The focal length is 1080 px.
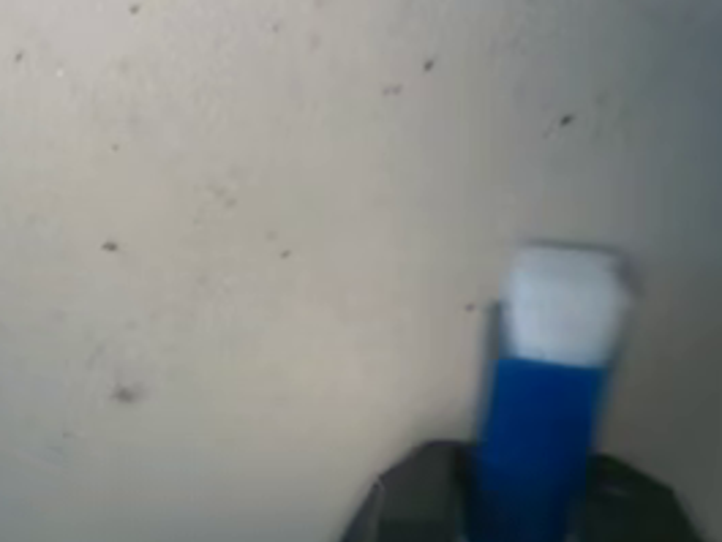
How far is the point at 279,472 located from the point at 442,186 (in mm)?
39

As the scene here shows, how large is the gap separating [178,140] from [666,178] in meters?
0.047

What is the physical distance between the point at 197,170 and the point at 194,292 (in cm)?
1.3

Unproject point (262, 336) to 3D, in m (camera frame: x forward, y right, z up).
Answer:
(0.115, -0.010, -0.007)

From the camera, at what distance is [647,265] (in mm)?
110

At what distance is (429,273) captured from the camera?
0.366 ft

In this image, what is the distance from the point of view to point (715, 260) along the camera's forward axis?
0.110 m

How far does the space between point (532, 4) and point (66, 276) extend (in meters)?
0.054

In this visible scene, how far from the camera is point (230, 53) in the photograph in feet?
0.337

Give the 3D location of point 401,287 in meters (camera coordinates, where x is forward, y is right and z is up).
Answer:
(0.112, 0.004, -0.002)

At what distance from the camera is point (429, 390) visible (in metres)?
0.116

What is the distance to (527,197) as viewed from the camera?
107mm

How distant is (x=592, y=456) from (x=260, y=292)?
1.57 inches

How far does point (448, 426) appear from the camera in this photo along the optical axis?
0.117m

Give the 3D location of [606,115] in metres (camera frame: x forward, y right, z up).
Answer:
(0.104, 0.023, 0.015)

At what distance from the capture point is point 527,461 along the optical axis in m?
0.112

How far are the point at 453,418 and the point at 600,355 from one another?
1.7 cm

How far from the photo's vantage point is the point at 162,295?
0.374 feet
